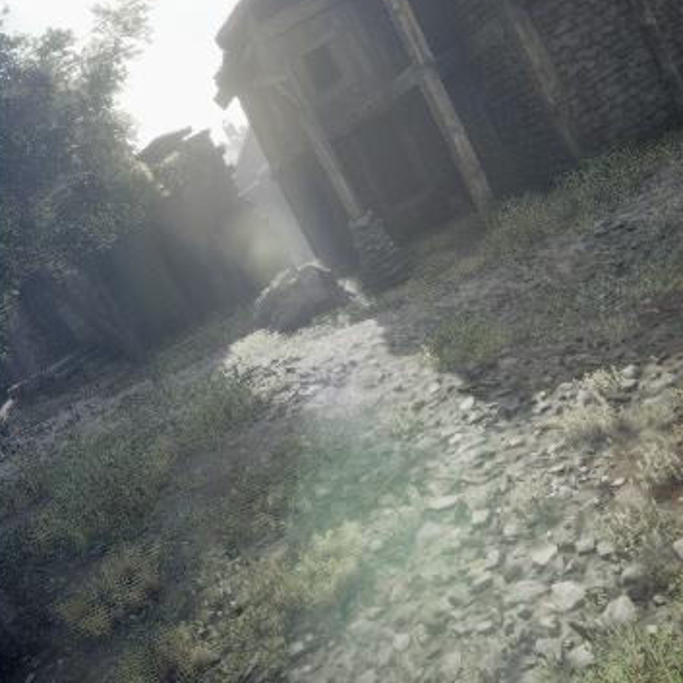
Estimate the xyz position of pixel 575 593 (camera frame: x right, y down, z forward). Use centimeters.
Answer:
(141, 152, 396)

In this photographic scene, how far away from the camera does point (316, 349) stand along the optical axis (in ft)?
36.3

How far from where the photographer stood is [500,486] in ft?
17.3

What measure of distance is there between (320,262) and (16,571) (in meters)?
14.3

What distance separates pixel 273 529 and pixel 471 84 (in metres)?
13.3

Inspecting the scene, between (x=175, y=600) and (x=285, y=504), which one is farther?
(x=285, y=504)

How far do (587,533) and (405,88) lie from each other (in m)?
12.0

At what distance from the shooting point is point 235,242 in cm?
2589

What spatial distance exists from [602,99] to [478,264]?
5405 millimetres

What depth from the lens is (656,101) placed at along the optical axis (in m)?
14.0

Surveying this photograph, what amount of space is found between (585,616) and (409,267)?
35.7ft

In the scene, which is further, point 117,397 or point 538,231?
point 117,397

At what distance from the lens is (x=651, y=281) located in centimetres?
723

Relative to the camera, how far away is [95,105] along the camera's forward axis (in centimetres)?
1642

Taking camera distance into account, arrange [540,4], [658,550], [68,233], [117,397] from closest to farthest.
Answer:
[658,550] → [540,4] → [117,397] → [68,233]

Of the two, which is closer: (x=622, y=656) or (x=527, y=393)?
(x=622, y=656)

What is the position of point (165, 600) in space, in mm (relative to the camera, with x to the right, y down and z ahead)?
(-1779, 2571, 6204)

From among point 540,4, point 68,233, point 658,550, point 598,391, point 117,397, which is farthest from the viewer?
point 68,233

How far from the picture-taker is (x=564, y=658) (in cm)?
364

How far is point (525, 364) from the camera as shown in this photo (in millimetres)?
7148

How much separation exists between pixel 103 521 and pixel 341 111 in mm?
11522

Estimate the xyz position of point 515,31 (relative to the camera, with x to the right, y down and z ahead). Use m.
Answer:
(3.67, -6.64, 13.19)

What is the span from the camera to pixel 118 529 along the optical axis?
7.72 meters
